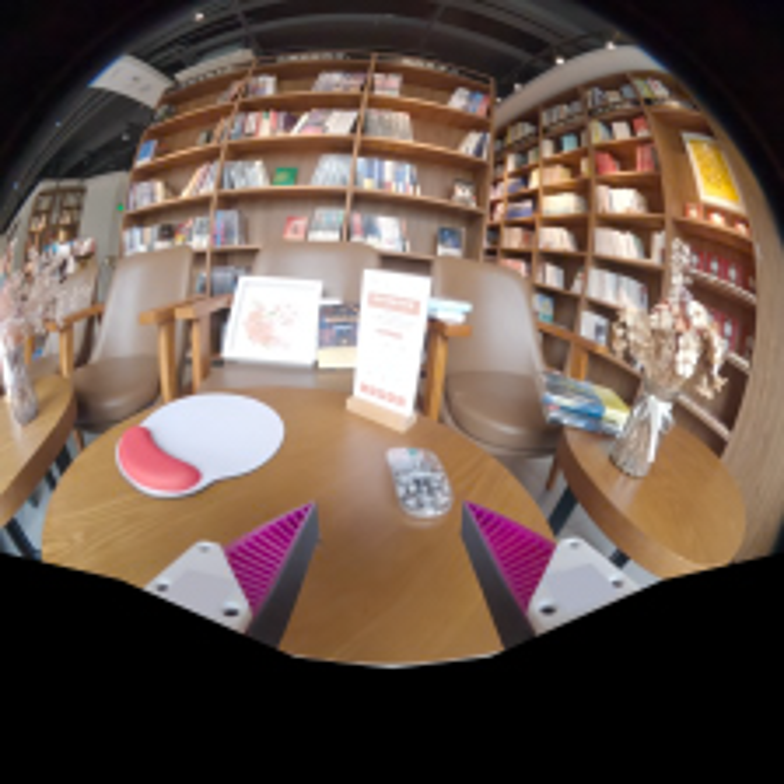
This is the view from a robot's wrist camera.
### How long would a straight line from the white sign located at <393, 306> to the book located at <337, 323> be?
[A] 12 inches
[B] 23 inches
B

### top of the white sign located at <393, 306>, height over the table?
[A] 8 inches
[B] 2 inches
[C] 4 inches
A

